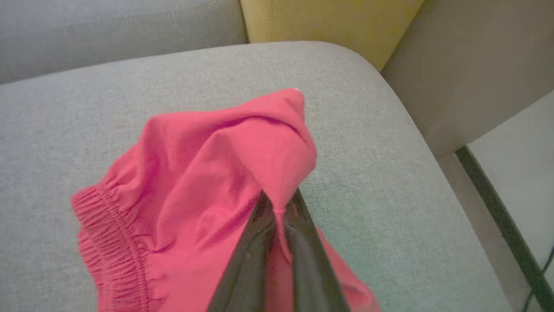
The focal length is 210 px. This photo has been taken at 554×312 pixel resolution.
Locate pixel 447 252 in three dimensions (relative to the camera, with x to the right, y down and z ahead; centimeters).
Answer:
(14.5, 6.8, 17.8)

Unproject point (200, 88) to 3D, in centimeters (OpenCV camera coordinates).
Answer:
(-8.1, -8.9, 22.4)

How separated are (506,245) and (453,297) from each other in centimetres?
62.6

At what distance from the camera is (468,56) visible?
1.102 feet

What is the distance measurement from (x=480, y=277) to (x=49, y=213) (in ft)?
1.147

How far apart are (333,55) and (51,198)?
13.14 inches

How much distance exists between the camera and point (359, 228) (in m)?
0.175

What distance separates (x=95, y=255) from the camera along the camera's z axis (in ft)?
0.447

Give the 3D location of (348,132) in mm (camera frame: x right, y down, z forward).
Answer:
(72, -41, 217)

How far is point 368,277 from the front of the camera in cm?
16.1

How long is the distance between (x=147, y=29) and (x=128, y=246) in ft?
1.202

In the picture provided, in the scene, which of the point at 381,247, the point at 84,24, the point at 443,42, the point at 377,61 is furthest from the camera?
the point at 377,61

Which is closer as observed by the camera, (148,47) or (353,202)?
(353,202)

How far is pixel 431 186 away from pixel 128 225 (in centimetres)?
25.9

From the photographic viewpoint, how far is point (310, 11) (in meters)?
0.316

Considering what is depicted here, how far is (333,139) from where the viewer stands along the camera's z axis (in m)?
0.210

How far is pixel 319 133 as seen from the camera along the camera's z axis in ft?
0.693

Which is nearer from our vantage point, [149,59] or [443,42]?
[149,59]

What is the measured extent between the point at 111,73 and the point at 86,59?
185 mm

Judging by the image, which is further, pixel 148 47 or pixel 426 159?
pixel 148 47

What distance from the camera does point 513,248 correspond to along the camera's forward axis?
55.3 cm

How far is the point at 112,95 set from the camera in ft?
0.690

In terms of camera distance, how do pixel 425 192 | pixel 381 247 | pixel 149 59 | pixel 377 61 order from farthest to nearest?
1. pixel 377 61
2. pixel 149 59
3. pixel 425 192
4. pixel 381 247
